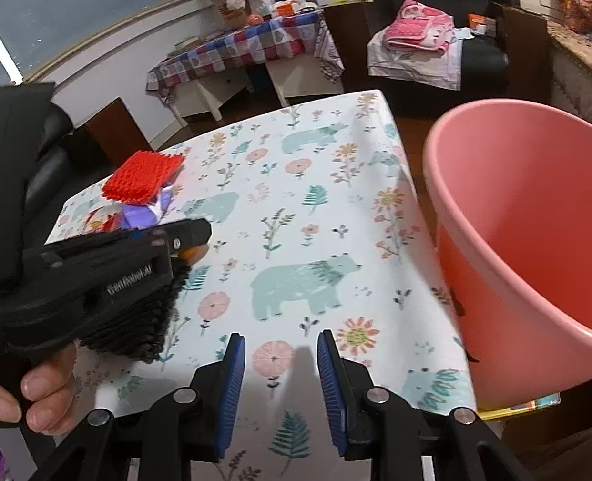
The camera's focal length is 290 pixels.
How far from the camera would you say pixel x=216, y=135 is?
336 millimeters

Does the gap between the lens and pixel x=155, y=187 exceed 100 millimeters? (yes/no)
yes

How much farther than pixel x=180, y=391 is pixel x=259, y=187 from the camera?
179 millimeters

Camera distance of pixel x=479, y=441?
51 millimeters

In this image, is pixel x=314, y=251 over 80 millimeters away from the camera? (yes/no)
yes

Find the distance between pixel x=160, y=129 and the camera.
1860 millimeters

